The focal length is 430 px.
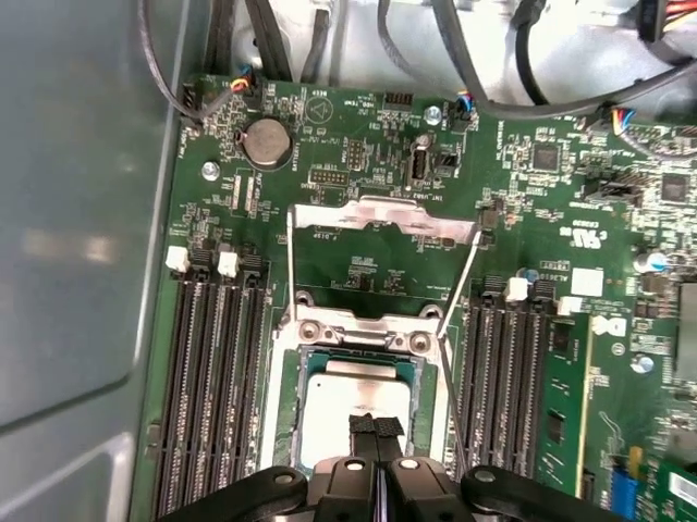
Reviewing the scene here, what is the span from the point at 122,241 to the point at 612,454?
0.715 ft

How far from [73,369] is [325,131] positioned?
0.133 metres

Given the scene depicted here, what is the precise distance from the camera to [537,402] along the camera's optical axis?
0.179m

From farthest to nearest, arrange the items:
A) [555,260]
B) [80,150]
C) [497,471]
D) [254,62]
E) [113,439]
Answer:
[254,62], [555,260], [113,439], [80,150], [497,471]

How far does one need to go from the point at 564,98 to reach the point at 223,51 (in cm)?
16.7

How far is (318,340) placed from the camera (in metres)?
0.180

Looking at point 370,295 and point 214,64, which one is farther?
point 214,64

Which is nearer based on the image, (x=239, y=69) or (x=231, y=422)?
(x=231, y=422)

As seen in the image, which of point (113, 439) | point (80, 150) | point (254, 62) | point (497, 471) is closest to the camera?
point (497, 471)

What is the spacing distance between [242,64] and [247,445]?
17.7 centimetres

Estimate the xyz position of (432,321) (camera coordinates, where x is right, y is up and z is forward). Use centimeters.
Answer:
(3.4, -2.2, 17.4)

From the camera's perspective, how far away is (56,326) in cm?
12.6

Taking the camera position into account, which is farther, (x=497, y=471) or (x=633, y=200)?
(x=633, y=200)

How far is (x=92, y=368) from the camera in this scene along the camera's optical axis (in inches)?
5.79

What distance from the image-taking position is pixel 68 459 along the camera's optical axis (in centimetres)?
13.8

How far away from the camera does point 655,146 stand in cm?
19.1

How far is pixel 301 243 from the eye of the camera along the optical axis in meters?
0.188

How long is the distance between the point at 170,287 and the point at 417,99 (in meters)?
0.136

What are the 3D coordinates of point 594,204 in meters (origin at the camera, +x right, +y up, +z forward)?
(0.109, 0.027, 0.189)

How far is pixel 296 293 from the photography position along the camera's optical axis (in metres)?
0.184

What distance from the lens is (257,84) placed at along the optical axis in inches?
7.08

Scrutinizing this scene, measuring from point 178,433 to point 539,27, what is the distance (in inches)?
9.91

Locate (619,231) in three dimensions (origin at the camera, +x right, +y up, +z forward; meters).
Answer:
(0.119, 0.016, 0.188)
